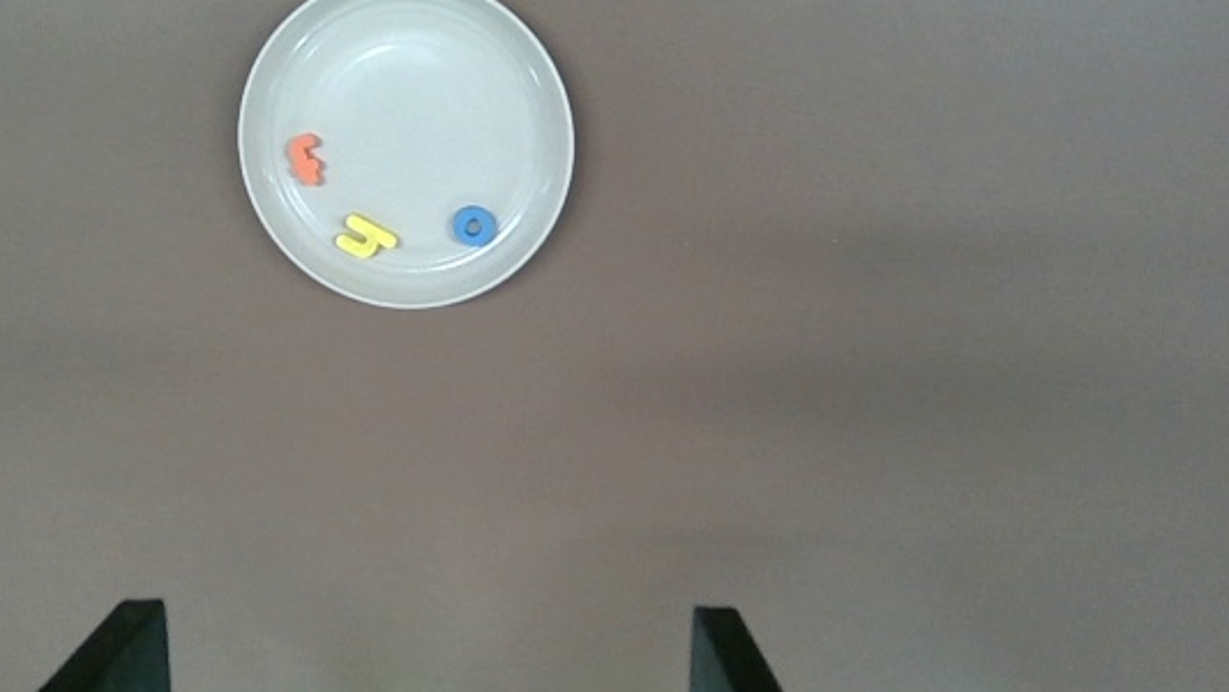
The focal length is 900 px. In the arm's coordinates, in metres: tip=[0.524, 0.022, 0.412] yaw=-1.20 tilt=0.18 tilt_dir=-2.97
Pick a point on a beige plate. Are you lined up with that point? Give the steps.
Beige plate: at (420, 68)
Where the gripper would land: (496, 206)
Error right in the picture ≈ -0.044 m
Error up in the picture ≈ 0.085 m
Picture right, in the arm's axes = (cos(yaw), sin(yaw)) = (cos(-1.20), sin(-1.20)) = (0.362, -0.932)
Picture up, in the arm's axes = (-sin(yaw), cos(yaw)) = (0.932, 0.362)
Move = error right · picture right + error up · picture up = -0.044 · (0.362, -0.932) + 0.085 · (0.932, 0.362) = (0.063, 0.072) m
Target = tip + move = (0.524, 0.022) + (0.063, 0.072) = (0.587, 0.094) m
Distance to move = √(0.063² + 0.072²) = 0.096 m
Lined up (within 0.02 m)? 0.096 ≥ 0.02, so no
